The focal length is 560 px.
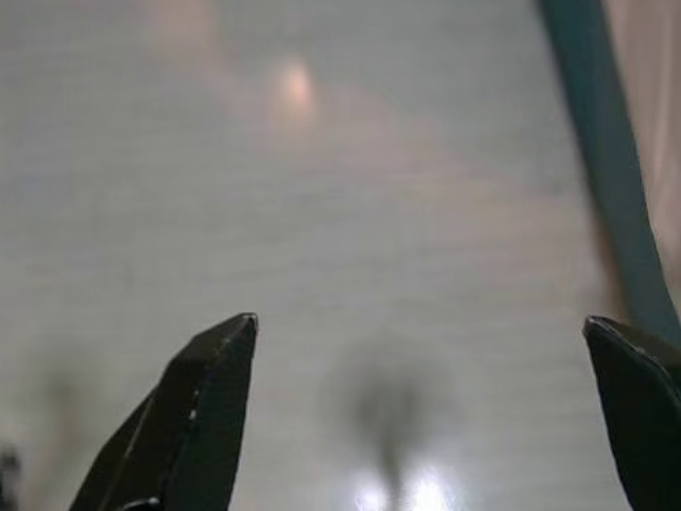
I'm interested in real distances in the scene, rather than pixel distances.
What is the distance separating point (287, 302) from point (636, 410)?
0.69m

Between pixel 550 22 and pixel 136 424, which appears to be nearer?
pixel 136 424

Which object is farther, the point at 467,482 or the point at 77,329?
the point at 77,329

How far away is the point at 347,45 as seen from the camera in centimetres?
92.1

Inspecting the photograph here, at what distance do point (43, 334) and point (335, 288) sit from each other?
1.343ft

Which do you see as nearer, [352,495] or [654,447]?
[654,447]

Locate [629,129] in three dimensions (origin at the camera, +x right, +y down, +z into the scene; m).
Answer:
(0.306, -0.134, 0.571)

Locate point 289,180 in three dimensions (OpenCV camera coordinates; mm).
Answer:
(-76, -112, 835)

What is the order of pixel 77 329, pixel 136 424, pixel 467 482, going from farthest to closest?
1. pixel 77 329
2. pixel 467 482
3. pixel 136 424

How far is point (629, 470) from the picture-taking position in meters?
0.09

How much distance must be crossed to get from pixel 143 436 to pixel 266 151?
807 mm

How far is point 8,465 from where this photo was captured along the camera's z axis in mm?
723

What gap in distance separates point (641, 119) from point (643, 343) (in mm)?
532

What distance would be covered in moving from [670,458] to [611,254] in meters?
0.75

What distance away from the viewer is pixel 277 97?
892 mm

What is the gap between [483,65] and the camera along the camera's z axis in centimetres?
87.8

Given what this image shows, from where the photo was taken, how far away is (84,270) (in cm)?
81.4

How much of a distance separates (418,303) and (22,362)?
0.55 metres

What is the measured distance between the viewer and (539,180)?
0.80m

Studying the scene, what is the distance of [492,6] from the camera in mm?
927

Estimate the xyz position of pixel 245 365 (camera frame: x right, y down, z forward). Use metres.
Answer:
(-0.018, 0.020, 0.105)

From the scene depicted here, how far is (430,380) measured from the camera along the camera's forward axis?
709 mm

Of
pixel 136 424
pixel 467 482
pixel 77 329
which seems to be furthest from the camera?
pixel 77 329
